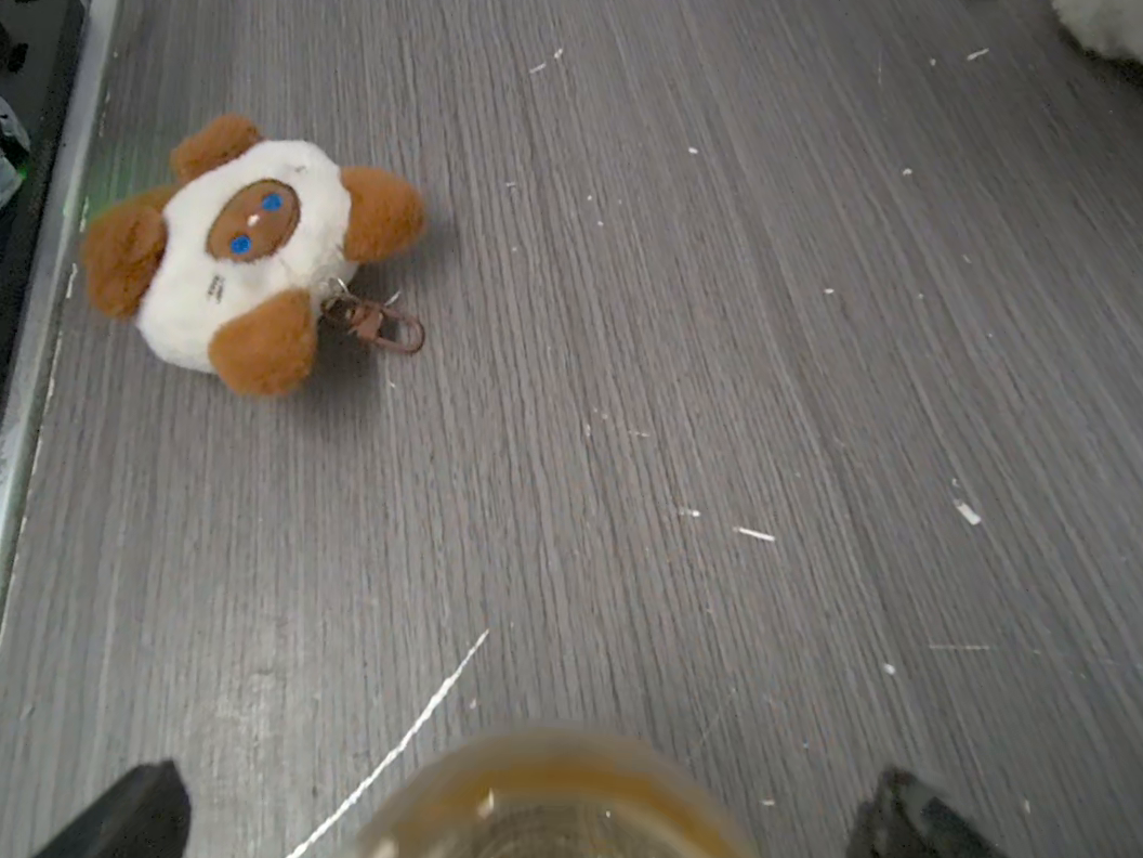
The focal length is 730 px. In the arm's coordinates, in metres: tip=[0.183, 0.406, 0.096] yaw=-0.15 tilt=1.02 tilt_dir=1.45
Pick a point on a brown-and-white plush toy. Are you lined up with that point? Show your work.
Brown-and-white plush toy: at (249, 255)
Where the gripper would land, going straight down: (557, 828)
Gap right in the picture ≈ -0.083 m
Gap up in the picture ≈ 0.122 m
Picture right, in the arm's axes = (cos(yaw), sin(yaw)) = (cos(-0.15), sin(-0.15)) = (0.989, -0.149)
Picture up, in the arm's axes = (-sin(yaw), cos(yaw)) = (0.149, 0.989)
Move = gap right × picture right + gap up × picture up = -0.083 × (0.989, -0.149) + 0.122 × (0.149, 0.989) = (-0.064, 0.133) m
Goal = tip + move = (0.183, 0.406) + (-0.064, 0.133) = (0.119, 0.539) m
Length of the move = √((-0.064)² + 0.133²) = 0.148 m
Lined up (within 0.02 m)? 0.148 ≥ 0.02, so no
